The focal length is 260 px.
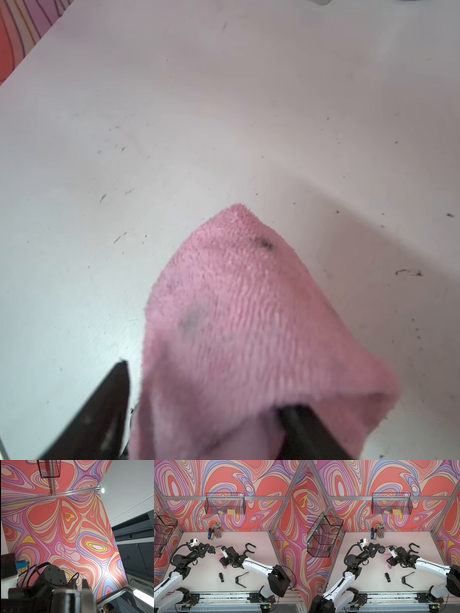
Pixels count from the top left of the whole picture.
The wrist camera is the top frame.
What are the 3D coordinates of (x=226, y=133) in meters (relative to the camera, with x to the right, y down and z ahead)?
(-0.005, -0.101, 0.289)

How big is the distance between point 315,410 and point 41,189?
1.239ft

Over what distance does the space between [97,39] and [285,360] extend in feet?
1.618

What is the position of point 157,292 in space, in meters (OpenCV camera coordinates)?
(-0.030, 0.024, 0.101)

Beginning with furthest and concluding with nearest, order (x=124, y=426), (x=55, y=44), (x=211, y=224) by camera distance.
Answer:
1. (x=55, y=44)
2. (x=211, y=224)
3. (x=124, y=426)

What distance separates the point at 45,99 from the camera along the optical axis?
36.5 cm

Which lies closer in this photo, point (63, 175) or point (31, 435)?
point (31, 435)

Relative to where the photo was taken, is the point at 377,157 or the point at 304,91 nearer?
the point at 377,157

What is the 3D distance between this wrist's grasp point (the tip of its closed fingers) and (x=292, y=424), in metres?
0.036

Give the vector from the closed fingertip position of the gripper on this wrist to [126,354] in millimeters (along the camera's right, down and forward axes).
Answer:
(-89, 61, 143)

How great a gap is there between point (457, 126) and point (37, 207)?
0.454 m

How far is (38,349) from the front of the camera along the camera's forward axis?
25.2cm

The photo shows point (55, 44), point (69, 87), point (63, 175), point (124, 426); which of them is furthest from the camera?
point (55, 44)

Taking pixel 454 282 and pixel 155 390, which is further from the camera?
pixel 454 282

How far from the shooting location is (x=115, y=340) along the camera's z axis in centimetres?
24.2

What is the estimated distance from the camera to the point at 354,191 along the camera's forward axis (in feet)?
0.811

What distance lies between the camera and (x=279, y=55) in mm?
308

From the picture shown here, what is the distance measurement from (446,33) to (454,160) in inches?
5.19

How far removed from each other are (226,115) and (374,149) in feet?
0.497

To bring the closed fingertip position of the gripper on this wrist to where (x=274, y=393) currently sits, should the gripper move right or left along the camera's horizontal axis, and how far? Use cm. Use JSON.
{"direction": "right", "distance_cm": 2.3}

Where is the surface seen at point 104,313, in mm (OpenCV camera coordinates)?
(-130, 80, 252)

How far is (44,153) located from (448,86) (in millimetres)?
464

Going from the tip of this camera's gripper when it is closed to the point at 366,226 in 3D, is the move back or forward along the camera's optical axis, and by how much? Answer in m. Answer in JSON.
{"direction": "forward", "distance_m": 0.142}

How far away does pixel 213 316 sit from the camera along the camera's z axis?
0.275ft

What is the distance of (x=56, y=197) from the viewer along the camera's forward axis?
0.306 meters

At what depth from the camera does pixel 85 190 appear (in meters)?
0.301

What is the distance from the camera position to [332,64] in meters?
0.292
